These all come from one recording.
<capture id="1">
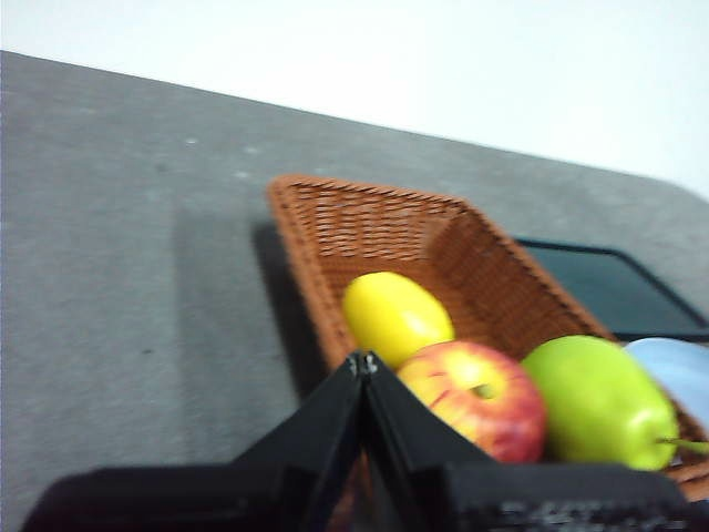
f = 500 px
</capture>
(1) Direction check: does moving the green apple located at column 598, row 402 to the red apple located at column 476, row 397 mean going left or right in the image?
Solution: left
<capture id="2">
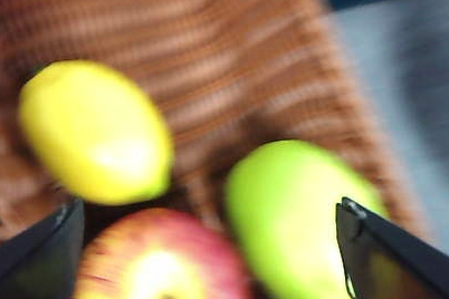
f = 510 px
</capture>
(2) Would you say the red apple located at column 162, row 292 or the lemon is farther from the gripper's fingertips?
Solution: the lemon
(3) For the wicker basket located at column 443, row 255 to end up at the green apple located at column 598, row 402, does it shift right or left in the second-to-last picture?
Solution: right
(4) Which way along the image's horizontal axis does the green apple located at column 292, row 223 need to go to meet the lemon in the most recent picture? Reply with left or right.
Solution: left
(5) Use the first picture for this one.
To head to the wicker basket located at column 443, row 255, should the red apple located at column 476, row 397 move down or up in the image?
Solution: up
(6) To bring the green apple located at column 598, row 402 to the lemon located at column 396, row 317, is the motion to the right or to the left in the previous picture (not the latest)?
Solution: left
